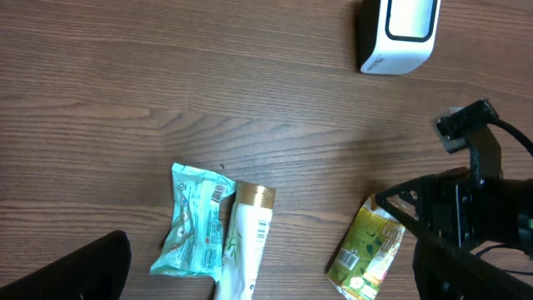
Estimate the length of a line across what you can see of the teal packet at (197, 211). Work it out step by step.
Actual size ≈ 12.2 cm
Edges: (184, 276), (206, 171)
Apparent size = √((206 - 184)² + (276 - 171)²) = 107 px
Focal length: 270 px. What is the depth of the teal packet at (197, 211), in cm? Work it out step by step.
Distance = focal length · actual size / apparent size = 270 · 12.2 / 107 = 30.8 cm
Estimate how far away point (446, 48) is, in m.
0.446
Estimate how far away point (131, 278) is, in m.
0.062
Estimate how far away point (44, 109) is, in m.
0.319
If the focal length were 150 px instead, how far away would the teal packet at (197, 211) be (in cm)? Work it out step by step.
Distance = focal length · actual size / apparent size = 150 · 12.2 / 107 = 17.1 cm
